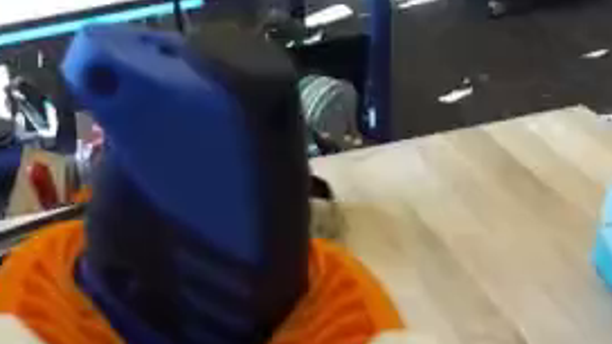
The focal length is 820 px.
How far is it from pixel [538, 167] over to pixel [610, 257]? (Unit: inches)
about 8.8 inches
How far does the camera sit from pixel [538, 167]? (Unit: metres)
about 0.935 metres
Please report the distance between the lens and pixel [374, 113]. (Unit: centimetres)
about 264.0 centimetres
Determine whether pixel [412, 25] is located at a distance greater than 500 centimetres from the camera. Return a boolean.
false
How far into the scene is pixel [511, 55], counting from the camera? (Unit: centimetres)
about 356.3 centimetres
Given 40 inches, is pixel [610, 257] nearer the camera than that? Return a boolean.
true
